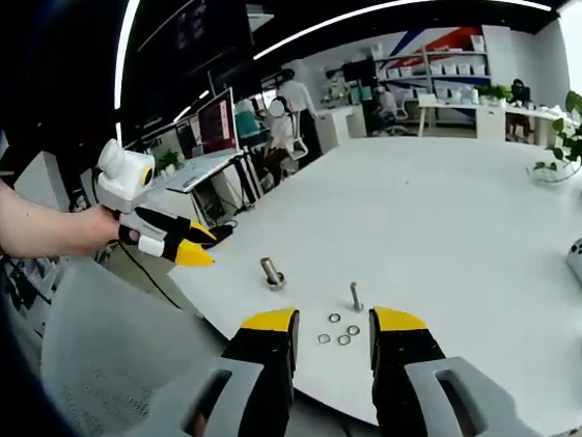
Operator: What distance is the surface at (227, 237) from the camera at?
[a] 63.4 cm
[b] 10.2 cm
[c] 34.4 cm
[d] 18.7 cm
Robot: a
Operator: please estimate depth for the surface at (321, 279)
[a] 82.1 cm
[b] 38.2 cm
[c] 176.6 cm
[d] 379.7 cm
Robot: b
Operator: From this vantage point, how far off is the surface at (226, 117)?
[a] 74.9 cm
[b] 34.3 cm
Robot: a
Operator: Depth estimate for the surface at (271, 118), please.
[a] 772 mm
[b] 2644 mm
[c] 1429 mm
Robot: b
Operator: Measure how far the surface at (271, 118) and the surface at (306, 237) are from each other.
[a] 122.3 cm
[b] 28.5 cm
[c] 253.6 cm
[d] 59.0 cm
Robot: c
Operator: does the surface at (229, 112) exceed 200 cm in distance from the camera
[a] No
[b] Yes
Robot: a
